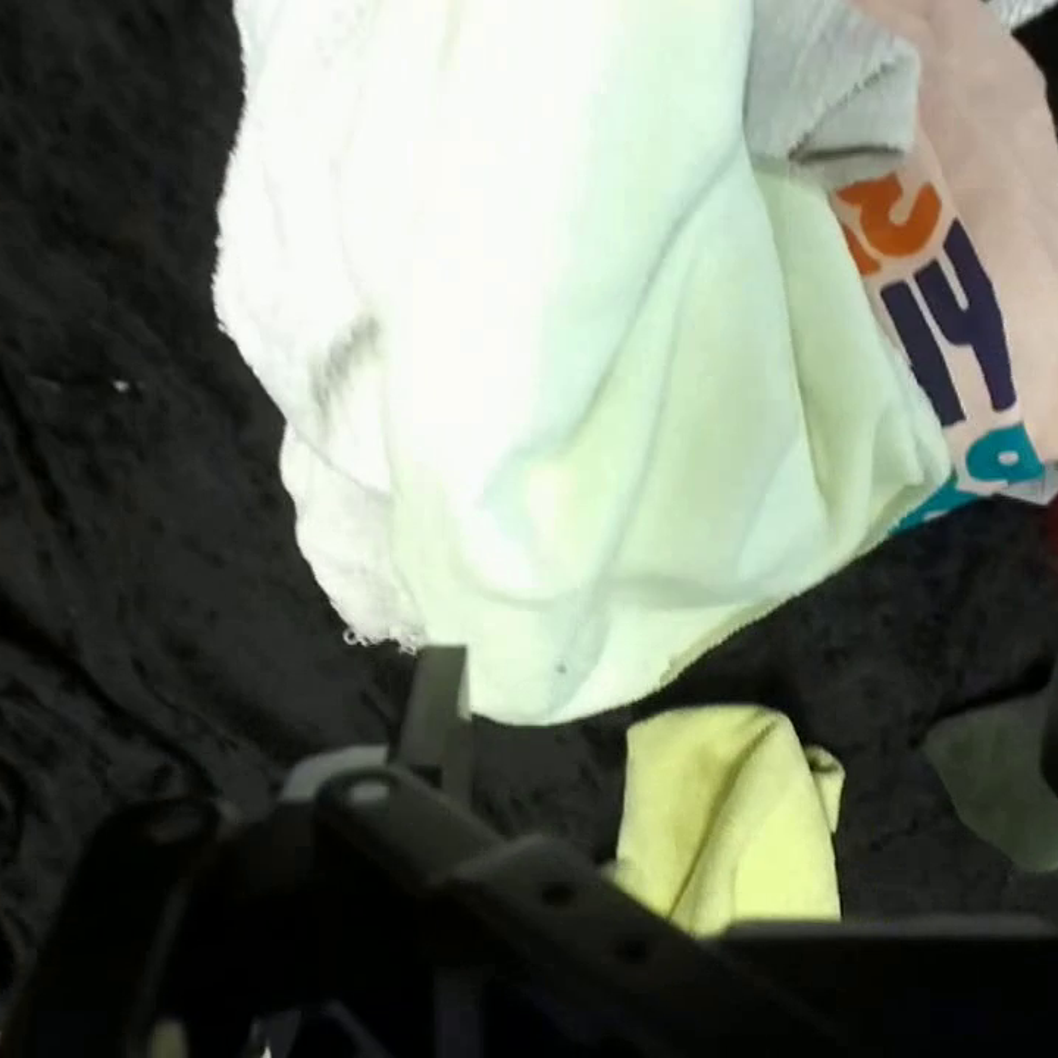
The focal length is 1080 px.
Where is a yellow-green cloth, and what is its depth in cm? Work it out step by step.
Location: (733, 795)
Edges: (624, 816), (835, 823)
Size in the image = √((835 - 624)² + (823 - 816)²) = 211 px
Actual size ≈ 8.0 cm
Distance from the camera = focal length · actual size / size in the image = 1080 · 8.0 / 211 = 40.9 cm
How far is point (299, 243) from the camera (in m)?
0.29
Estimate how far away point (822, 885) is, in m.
0.41
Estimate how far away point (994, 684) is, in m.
0.43
